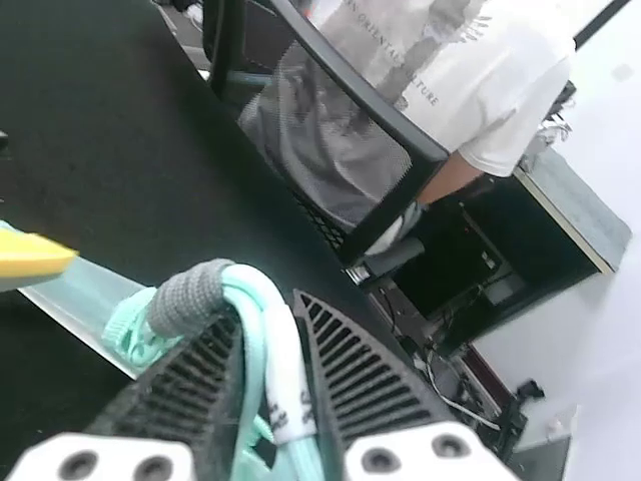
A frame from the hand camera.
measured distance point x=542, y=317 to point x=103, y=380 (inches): 63.1
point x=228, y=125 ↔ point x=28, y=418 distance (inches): 17.2
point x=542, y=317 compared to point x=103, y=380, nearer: point x=103, y=380
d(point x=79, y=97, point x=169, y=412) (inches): 20.3
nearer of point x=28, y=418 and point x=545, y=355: point x=28, y=418
